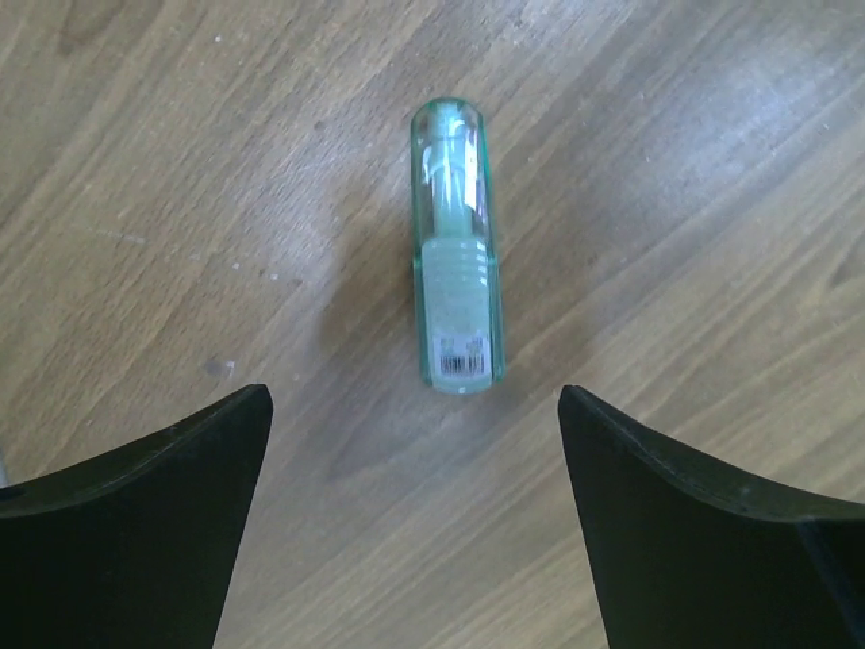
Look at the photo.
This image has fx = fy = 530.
| the pale green tube depth (from camera) | 16 cm |
| longest extent of the pale green tube | 9 cm |
